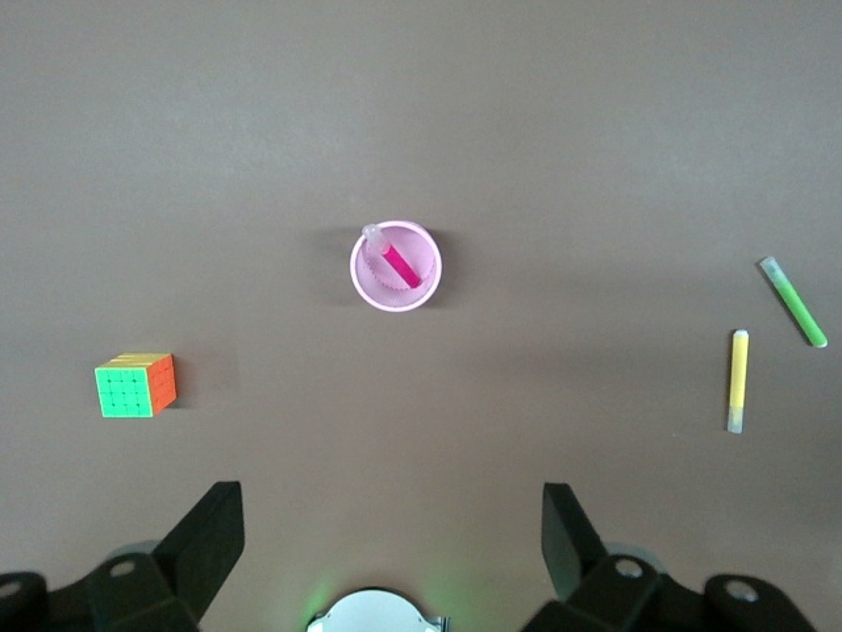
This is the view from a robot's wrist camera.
The distance separating the pink marker at (375, 237) from the fingertips is 0.361 metres.
